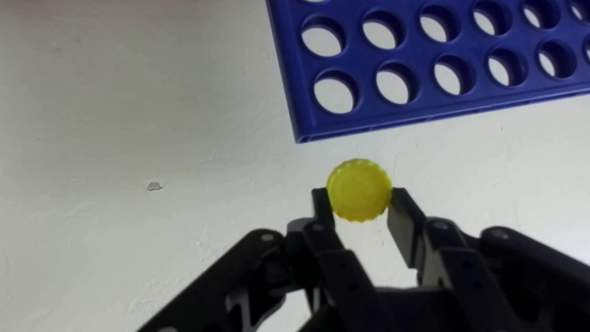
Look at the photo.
**Question:** Check whether the distance from the camera to the point at [126, 222] exceeds 0.2m. Reply YES or NO.
**Answer:** YES

**Question:** What is the depth value of the point at [396, 276]? No need to be exact.
**Answer:** about 0.41m

**Question:** How much farther from the viewer is the point at [250, 138] than the point at [520, 39]? No need to be exact.
**Answer:** about 0.18m

**Question:** depth of the point at [247, 305]
No need to be exact.
**Answer:** about 0.10m

**Question:** Camera-to-point at [22, 24] range? No need to be exact.
**Answer:** about 0.34m

**Question:** So how far away from us is the point at [290, 158] in this picture? No need to be exact.
**Answer:** about 0.40m

